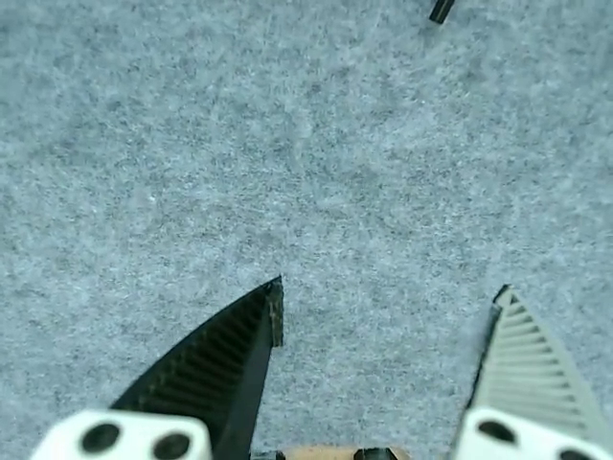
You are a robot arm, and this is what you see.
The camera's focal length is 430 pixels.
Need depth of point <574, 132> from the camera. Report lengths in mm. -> about 141 mm
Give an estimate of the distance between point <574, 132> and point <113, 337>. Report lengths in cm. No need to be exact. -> about 19 cm
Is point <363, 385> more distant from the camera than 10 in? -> no
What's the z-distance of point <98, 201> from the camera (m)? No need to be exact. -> about 0.15 m
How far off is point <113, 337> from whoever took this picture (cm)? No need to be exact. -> about 18 cm
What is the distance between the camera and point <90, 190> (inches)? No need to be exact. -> about 6 in
